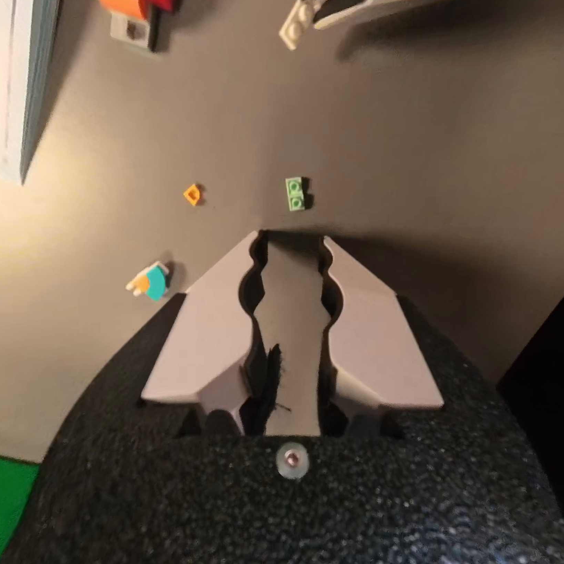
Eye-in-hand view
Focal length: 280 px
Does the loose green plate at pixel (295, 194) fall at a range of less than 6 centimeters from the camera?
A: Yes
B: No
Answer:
B
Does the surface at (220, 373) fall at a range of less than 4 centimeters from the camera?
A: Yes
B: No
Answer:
B
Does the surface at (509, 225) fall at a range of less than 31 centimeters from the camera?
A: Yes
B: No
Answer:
A
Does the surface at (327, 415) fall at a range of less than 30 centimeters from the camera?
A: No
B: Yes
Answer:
B
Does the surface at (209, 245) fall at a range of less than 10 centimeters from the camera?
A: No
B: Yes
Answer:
A
